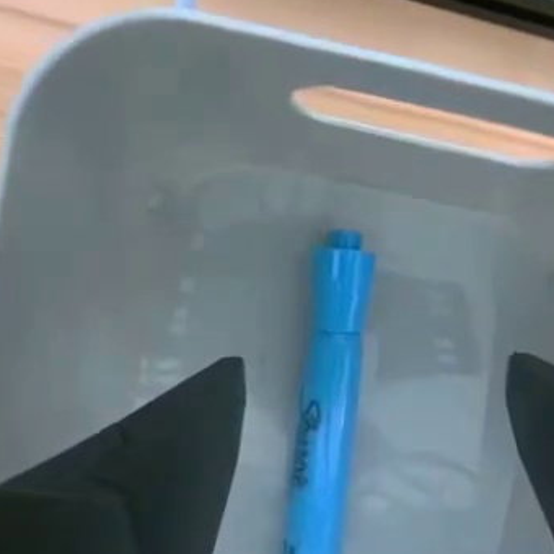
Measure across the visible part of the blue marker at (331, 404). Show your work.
Physical span ≈ 1.6 cm
Endpoints: (300, 401), (357, 407)
Span in pixels = sqrt((357 - 300)^2 + (407 - 401)^2) = 57 px
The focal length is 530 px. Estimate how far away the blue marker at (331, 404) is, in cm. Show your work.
Distance from the camera = focal length * physical span / span in pixels = 530 * 1.6 / 57 = 14.9 cm
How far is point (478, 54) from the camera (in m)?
0.17
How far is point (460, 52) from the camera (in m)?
0.17
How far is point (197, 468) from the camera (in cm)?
7.5
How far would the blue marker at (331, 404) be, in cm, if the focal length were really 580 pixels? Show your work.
Distance from the camera = focal length * physical span / span in pixels = 580 * 1.6 / 57 = 16.3 cm
